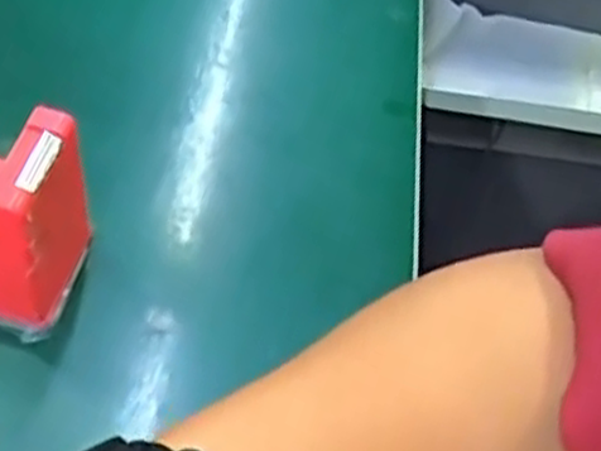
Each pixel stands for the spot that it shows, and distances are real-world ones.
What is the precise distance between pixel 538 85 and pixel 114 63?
494 millimetres

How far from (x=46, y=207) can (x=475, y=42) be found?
30.27 inches

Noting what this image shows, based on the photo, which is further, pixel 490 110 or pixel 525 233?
pixel 525 233

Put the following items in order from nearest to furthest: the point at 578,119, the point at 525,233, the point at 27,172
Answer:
1. the point at 27,172
2. the point at 578,119
3. the point at 525,233

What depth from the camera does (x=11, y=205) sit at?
0.322 meters

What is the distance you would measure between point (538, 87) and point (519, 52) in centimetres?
5.1

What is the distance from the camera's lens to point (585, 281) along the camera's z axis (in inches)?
12.51

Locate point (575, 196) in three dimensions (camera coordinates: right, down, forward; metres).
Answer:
(0.183, -0.020, 0.659)

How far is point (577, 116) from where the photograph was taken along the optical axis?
1.952ft

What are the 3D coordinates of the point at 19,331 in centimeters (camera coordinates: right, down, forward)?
(-11.0, 4.2, 37.5)

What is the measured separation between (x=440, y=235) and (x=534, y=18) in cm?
37.7

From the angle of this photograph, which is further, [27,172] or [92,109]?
[92,109]

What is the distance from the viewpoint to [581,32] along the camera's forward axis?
99.0 centimetres

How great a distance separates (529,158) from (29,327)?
36.8 centimetres

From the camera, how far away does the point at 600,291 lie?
0.311 m

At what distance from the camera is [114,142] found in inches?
33.18

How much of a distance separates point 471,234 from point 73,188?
15.71 inches

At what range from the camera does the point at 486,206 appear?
67.6cm

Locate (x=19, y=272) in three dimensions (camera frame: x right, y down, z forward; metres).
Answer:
(-0.103, 0.017, 0.347)

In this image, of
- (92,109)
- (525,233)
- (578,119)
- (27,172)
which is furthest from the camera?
(92,109)

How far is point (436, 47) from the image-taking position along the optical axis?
1.039 metres

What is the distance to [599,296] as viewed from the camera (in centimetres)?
31.0

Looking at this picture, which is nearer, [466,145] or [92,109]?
[466,145]
